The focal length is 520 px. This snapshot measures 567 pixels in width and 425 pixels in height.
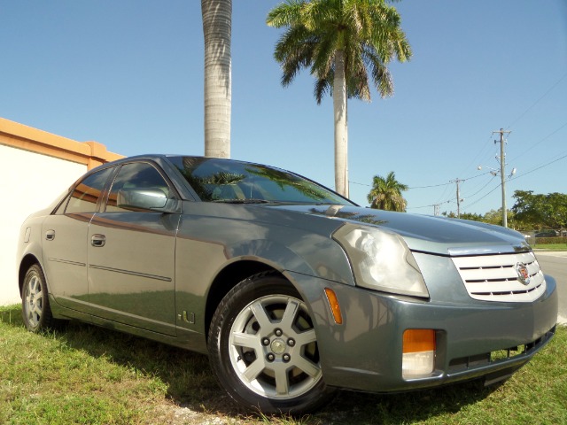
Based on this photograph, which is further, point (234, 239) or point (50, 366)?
point (50, 366)

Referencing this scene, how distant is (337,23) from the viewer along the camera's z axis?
21172mm

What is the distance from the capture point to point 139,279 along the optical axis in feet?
11.4

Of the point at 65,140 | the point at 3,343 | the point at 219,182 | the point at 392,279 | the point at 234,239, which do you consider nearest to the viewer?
the point at 392,279

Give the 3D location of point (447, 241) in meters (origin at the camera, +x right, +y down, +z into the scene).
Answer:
(0.82, 0.14, 2.61)

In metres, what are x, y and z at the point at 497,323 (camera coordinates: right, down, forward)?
(1.04, 0.54, 2.52)

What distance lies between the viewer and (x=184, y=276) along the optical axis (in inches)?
125

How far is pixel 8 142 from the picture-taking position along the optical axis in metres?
7.81

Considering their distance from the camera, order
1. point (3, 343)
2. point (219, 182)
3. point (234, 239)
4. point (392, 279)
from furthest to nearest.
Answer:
point (3, 343) → point (219, 182) → point (234, 239) → point (392, 279)

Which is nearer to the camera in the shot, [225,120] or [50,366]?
[50,366]

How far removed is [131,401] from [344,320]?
144cm

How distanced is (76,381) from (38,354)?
800 millimetres

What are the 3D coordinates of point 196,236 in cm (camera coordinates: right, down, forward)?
(-53, 15, 316)

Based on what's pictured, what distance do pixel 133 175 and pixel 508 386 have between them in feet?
10.0

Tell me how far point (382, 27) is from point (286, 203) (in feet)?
59.9

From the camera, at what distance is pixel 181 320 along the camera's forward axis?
320 cm

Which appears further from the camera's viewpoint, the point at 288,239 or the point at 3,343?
the point at 3,343

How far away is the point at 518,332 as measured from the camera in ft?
8.59

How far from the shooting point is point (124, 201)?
344 cm

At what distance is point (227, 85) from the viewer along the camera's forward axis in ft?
29.9

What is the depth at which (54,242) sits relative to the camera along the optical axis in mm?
4590

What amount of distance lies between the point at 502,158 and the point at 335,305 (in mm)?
49784

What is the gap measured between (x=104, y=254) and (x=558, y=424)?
308cm
